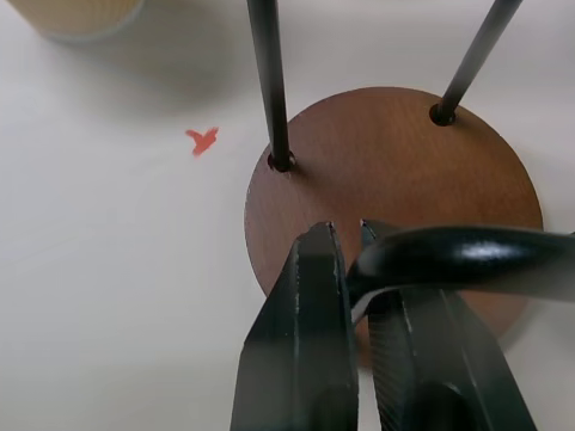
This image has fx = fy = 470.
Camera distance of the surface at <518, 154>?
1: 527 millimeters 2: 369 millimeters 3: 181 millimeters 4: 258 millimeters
3: 181 millimeters
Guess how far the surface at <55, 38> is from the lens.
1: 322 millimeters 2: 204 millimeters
2: 204 millimeters
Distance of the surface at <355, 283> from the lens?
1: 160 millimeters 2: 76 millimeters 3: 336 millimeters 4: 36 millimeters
2: 76 millimeters
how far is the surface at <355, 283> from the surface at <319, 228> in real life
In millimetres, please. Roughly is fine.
17 millimeters
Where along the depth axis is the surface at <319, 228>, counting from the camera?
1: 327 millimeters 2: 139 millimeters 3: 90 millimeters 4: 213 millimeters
3: 90 millimeters
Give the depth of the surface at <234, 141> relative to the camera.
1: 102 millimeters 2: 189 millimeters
2: 189 millimeters
